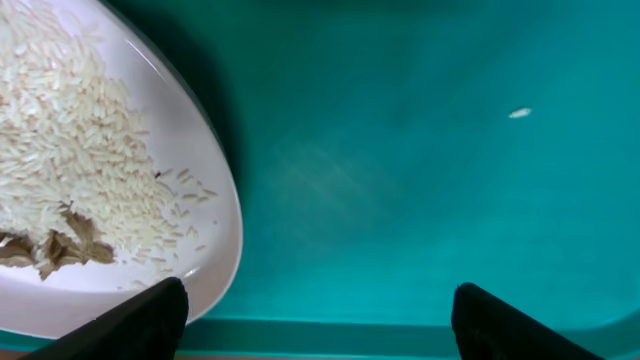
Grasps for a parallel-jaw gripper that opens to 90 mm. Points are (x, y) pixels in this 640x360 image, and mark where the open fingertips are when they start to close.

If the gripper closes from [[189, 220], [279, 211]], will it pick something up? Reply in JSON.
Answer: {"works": true}

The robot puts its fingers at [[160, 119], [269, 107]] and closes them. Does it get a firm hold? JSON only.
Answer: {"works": false, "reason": "slips"}

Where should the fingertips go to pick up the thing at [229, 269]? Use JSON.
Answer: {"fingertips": [[198, 217], [270, 219]]}

